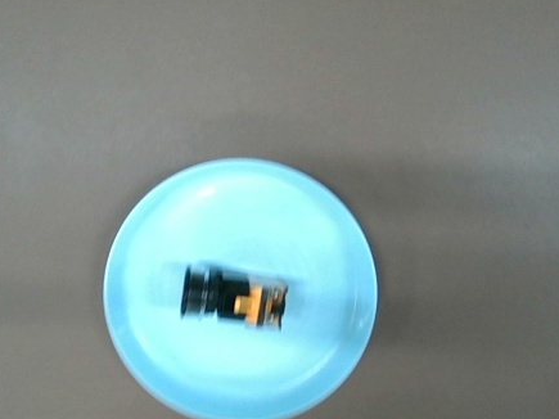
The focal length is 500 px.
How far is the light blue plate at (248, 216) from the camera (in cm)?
33.9
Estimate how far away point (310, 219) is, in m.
0.335
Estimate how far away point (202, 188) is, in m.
0.330
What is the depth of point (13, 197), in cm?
34.0
